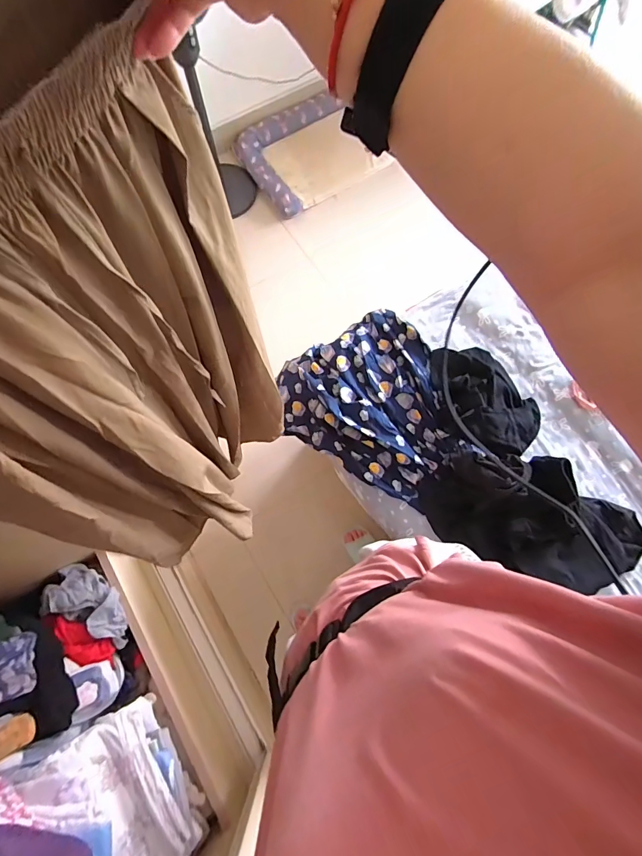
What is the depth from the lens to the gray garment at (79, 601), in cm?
91.4
